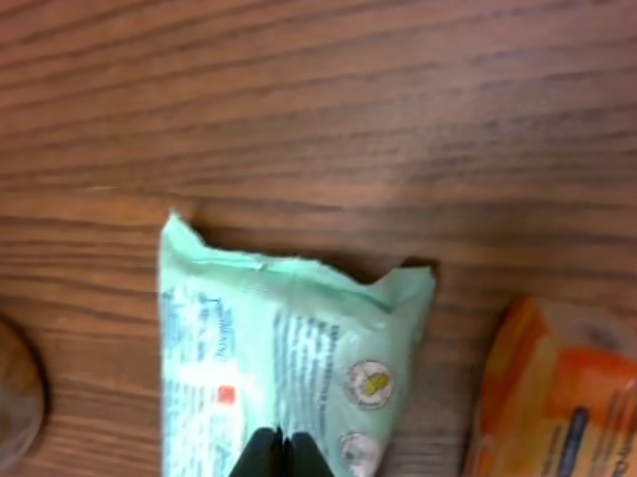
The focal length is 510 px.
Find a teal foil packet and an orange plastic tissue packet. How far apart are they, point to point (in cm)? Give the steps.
Teal foil packet: at (289, 341), depth ≈ 13.3 cm
Orange plastic tissue packet: at (577, 403), depth ≈ 8.9 cm
Difference in the image plane ≈ 5.1 cm
Depth difference = 13.3 - 8.9 = 4.4 cm
Distance = √(difference in the image plane² + depth difference²) = √(5.1² + 4.4²) = 6.7 cm
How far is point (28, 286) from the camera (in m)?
0.189
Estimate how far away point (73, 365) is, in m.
0.188
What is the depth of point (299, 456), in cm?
7.9
